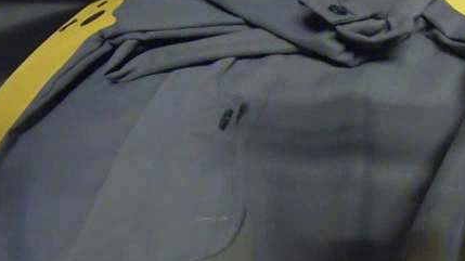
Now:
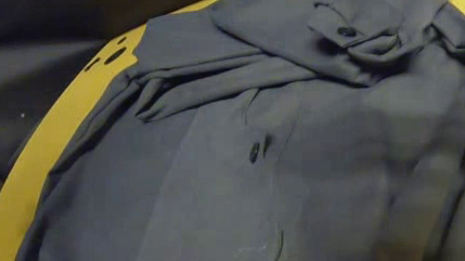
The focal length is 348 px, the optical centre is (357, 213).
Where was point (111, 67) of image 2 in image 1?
[86, 28]
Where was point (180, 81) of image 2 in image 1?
[155, 44]
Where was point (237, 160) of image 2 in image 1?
[206, 127]
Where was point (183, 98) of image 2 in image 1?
[156, 61]
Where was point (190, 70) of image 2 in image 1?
[167, 34]
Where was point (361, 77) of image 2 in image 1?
[344, 56]
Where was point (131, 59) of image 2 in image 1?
[109, 20]
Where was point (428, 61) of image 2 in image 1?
[415, 50]
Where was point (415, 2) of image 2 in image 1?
out of view
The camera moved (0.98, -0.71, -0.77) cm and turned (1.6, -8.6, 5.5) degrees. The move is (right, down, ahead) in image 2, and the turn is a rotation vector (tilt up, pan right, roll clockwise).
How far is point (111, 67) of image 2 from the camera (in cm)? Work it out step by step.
Match in image 1: (86, 28)
Lens distortion: too large to triangulate
Depth ≈ 44.8 cm
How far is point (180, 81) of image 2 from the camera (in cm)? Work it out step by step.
Match in image 1: (155, 44)
Lens distortion: too large to triangulate
Depth ≈ 29.0 cm
